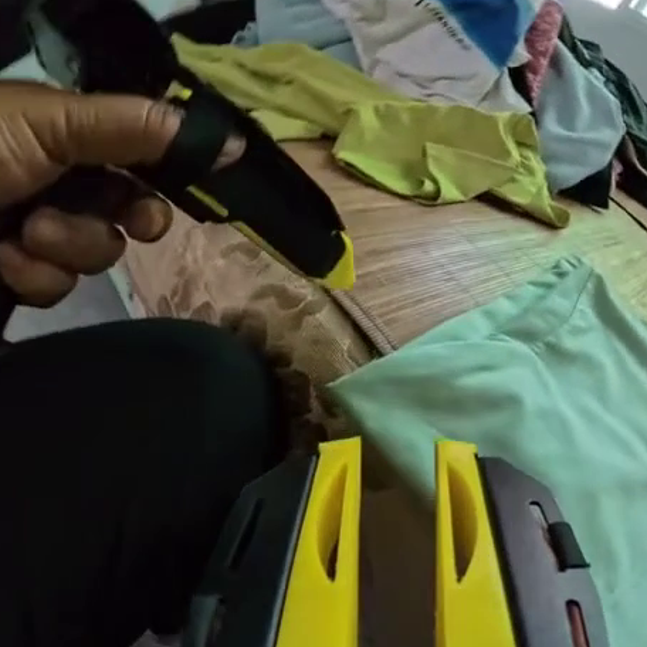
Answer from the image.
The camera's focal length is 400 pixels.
Point 278,129 appears at a camera distance of 51.0 centimetres.
The estimated distance from point 585,247 to point 278,129 is 45.1 centimetres.
The estimated distance from point 511,427 to point 511,329 is 9.5 centimetres.
Along the camera's viewing axis, point 511,329 is 30.6 centimetres out.
